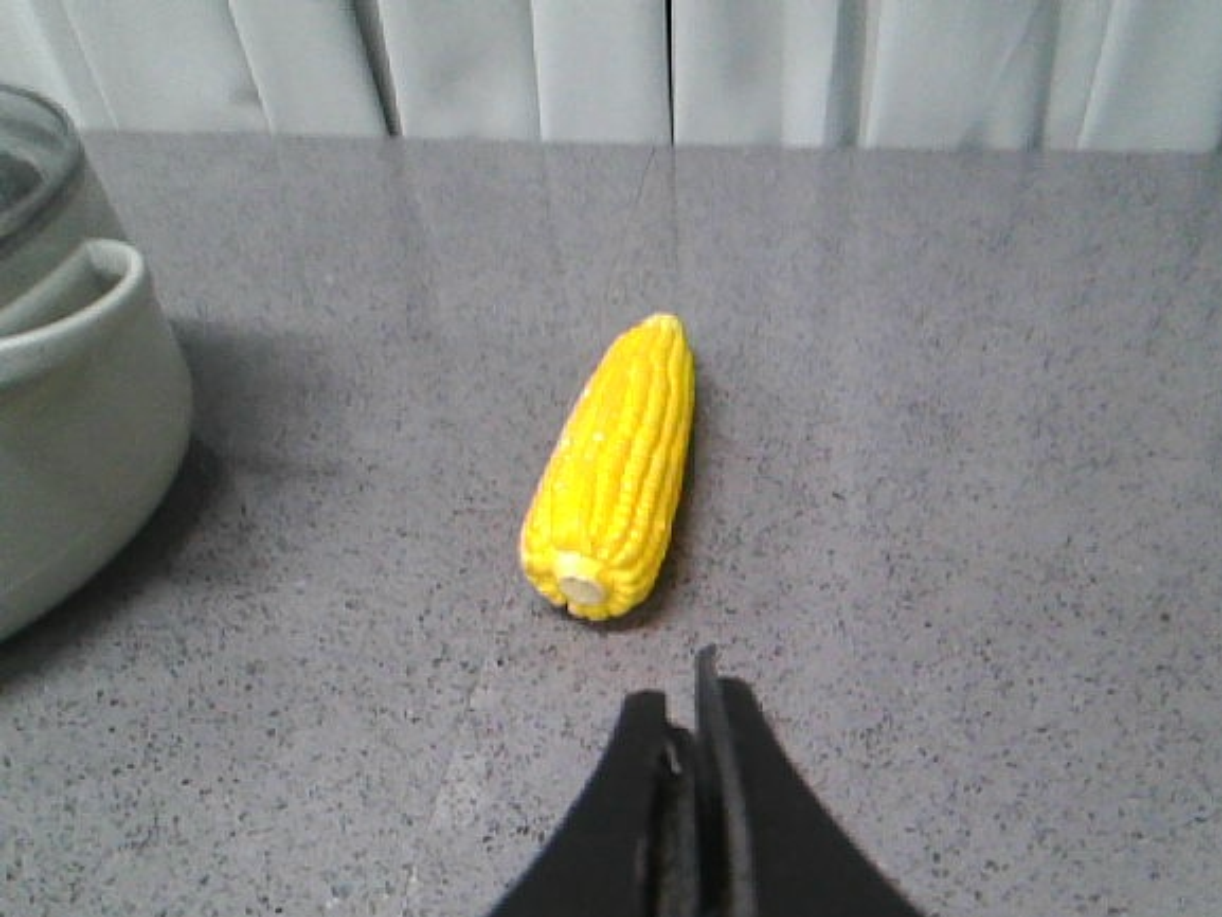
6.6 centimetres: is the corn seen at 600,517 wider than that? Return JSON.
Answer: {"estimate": false}
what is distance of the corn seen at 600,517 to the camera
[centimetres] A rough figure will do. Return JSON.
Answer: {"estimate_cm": 36}
